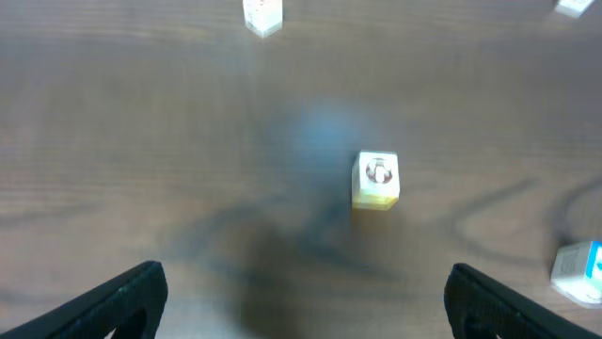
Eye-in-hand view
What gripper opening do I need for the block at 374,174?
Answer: Best guess: 3.5 cm.
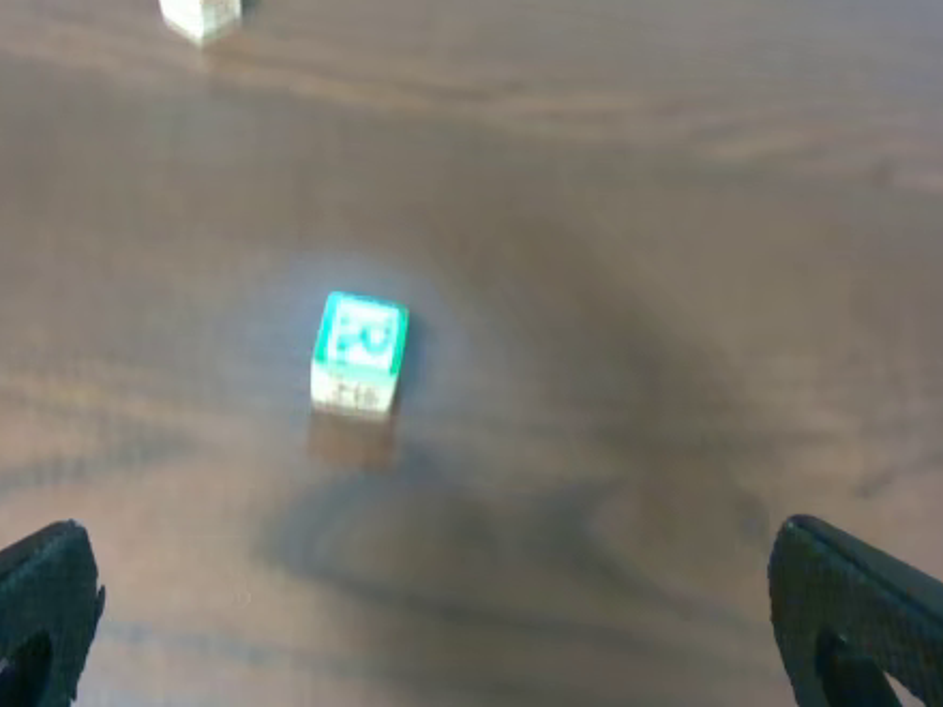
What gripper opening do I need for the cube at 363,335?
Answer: Best guess: 3.0 cm.
